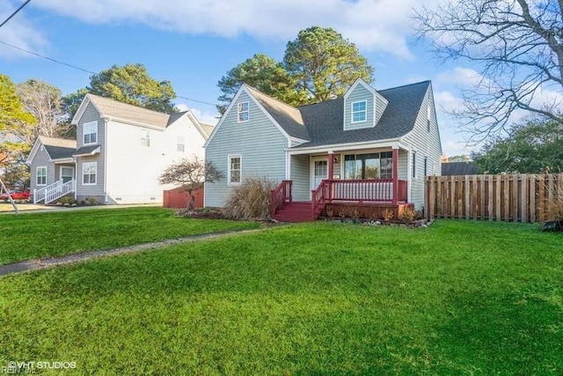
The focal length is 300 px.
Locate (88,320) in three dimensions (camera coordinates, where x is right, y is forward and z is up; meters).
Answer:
(-1.87, 2.94, -1.29)

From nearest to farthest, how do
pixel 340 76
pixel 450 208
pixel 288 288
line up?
pixel 288 288 < pixel 450 208 < pixel 340 76

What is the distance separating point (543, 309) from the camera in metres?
3.17

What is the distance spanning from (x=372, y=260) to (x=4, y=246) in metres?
7.45

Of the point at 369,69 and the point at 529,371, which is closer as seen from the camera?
the point at 529,371

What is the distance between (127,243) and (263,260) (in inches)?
141

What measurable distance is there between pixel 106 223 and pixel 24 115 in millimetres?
17912

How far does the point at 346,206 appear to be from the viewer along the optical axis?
11641 mm

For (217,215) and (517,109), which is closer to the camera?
(517,109)

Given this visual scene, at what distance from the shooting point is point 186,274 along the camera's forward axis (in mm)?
4348

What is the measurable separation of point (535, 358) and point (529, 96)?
7.15 meters

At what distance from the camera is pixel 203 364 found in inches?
89.4

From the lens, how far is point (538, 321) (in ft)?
9.62

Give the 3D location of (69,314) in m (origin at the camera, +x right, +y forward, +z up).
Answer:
(-2.14, 3.06, -1.28)

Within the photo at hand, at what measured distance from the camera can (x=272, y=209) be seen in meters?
12.2

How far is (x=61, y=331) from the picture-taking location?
275 cm

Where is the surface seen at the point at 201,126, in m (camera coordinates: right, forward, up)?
(-7.35, 28.00, 5.69)

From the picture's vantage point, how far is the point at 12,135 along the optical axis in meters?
30.8

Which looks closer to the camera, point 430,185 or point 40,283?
point 40,283

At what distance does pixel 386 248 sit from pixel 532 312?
289 centimetres

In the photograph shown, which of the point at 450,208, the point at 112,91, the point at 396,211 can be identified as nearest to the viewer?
the point at 396,211

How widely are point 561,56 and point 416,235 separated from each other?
4.82 meters

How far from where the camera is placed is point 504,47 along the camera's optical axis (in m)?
7.25
